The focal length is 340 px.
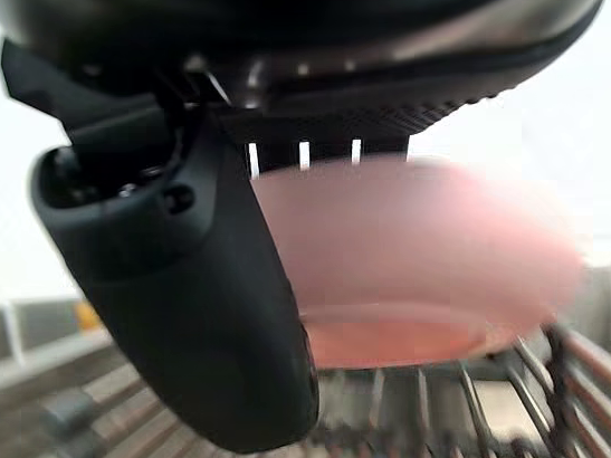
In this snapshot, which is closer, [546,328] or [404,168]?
[404,168]

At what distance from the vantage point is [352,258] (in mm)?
91

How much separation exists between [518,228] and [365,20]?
7.7 centimetres

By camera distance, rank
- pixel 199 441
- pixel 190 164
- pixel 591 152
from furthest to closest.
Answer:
1. pixel 591 152
2. pixel 199 441
3. pixel 190 164

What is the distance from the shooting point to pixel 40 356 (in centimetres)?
21.0

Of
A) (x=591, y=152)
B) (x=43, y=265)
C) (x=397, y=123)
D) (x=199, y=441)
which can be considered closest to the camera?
(x=397, y=123)

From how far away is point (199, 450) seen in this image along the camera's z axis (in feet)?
0.658

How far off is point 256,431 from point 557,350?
163 mm

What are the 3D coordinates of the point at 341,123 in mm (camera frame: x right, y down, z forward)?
(8, -24, 77)

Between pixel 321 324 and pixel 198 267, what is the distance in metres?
0.054

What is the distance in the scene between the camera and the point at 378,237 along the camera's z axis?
0.295 ft

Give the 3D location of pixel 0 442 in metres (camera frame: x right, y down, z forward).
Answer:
(-0.152, 0.107, 0.164)

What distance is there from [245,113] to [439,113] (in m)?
0.039

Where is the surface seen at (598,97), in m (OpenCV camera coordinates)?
(0.306, -0.138, 0.346)

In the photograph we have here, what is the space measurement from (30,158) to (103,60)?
2.441 ft

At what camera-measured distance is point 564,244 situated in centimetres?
9.7

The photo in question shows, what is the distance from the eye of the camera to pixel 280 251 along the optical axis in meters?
0.094

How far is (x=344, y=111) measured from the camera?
0.214 feet

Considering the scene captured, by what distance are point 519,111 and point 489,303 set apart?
0.360m

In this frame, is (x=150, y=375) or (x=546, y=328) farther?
(x=546, y=328)

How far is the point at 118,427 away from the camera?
0.566 ft

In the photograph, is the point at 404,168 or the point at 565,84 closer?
the point at 404,168

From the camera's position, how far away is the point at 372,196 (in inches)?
3.61
